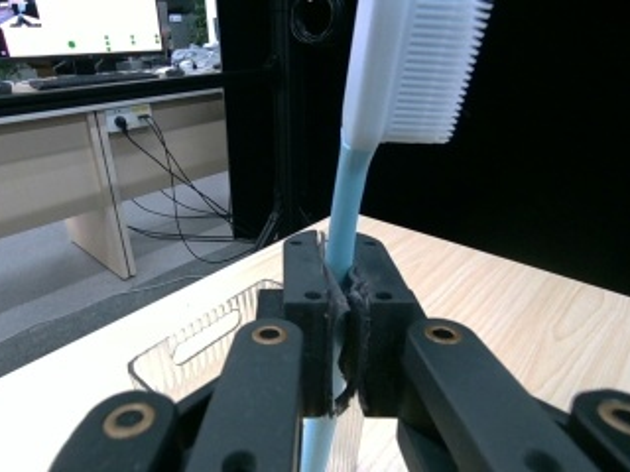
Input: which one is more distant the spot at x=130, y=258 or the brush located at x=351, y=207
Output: the spot at x=130, y=258
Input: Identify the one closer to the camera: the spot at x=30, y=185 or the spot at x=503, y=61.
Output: the spot at x=503, y=61
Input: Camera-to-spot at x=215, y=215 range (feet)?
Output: 6.7ft
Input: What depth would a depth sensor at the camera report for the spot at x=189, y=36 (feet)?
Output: 11.1ft
